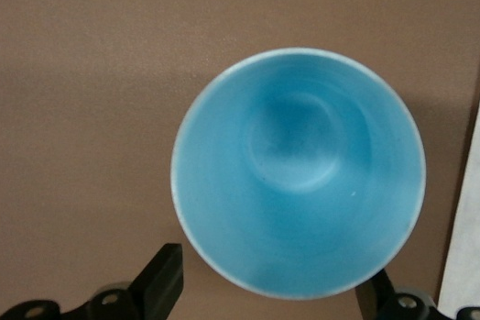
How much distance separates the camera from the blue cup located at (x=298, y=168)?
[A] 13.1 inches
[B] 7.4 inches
B
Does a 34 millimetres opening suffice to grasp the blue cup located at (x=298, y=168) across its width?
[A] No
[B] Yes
A
